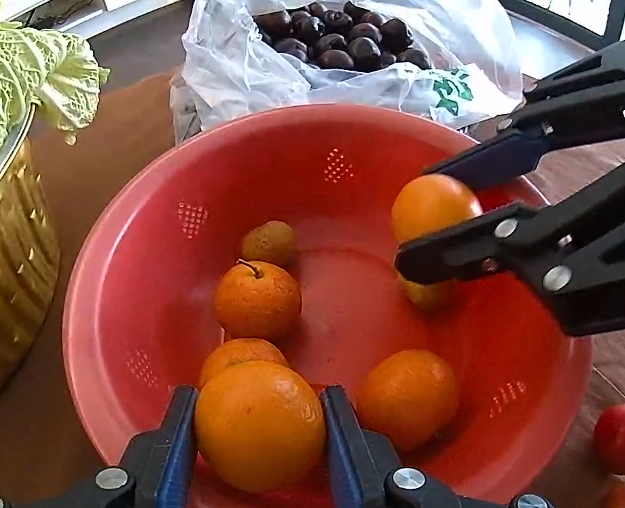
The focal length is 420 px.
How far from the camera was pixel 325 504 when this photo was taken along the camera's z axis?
0.104m

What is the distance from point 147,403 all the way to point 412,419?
3.53 inches

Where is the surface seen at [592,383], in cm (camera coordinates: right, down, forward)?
(13.9, 5.8, 16.4)

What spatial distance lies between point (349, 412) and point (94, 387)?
0.078m

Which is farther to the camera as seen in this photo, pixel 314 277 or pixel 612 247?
pixel 314 277

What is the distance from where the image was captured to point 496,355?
155 millimetres

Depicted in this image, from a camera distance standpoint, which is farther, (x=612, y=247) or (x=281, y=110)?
(x=281, y=110)

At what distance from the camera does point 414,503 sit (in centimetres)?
6.8

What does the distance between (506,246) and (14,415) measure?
0.732 feet

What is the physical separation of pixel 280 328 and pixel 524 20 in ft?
7.791

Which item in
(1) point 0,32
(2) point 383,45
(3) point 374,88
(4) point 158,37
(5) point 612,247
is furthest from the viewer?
(4) point 158,37

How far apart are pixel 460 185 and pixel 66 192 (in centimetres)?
26.0

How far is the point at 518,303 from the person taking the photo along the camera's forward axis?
0.155 metres

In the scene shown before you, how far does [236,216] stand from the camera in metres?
0.206

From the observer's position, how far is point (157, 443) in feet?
0.269

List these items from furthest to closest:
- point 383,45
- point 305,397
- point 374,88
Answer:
point 383,45
point 374,88
point 305,397

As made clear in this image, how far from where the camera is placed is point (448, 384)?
0.137 meters

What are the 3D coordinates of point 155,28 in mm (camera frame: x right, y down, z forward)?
(-702, -1098, 1696)

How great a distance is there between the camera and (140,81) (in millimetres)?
368

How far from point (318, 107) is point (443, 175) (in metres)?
0.077

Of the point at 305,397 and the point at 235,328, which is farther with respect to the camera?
the point at 235,328

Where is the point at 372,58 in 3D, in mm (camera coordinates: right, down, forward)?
(49, -149, 295)

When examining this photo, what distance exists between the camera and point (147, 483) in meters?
0.068
